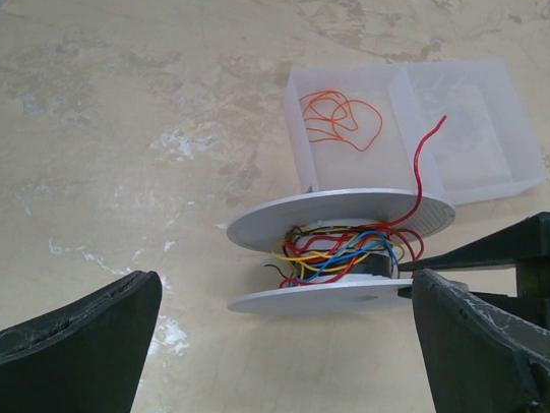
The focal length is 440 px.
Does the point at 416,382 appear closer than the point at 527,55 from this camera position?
Yes

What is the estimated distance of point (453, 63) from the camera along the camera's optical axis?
535mm

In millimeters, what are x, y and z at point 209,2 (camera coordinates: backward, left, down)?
(-571, 83, -264)

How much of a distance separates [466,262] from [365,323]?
0.231 meters

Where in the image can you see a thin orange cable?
[341,119]

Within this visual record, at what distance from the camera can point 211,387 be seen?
1.393 ft

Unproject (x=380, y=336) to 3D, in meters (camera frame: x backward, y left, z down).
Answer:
(-0.464, -0.115, 0.140)

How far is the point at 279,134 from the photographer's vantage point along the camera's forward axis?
1.720 feet

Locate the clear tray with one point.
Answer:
(479, 176)

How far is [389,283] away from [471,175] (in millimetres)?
345

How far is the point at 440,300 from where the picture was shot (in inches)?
4.53

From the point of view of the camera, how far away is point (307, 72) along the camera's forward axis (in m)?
0.498

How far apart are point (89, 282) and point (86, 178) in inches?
4.31

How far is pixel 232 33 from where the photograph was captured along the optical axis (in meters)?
0.560

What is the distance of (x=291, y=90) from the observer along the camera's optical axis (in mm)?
495

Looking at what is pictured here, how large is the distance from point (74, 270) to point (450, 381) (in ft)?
1.351

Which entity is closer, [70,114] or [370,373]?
[370,373]

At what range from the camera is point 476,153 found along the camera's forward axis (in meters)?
0.558

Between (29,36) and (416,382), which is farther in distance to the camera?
(29,36)
